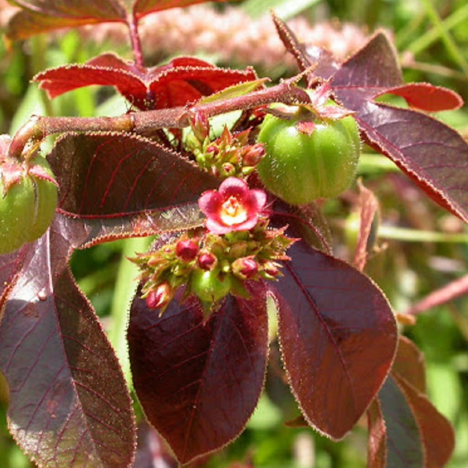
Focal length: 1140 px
Between the unripe green fruit seen at <2, 205> and the young red leaf seen at <402, 126>, which is at greater depth?
the young red leaf
In the actual world, the unripe green fruit seen at <2, 205> is how far from the flower bud cluster seen at <215, 261> (inches)? Round it.
1 inch
Can you tell if the spot at <156, 188> is more than 2.8 inches away from the camera? Return a boolean.
true
Less than 2.3 inches from the camera: is that where the reddish brown branch seen at <150, 118> is? Return a boolean.
false
Let me know the depth of the flower bud cluster seen at <215, 261>. I need it in inches. Round it.
5 inches
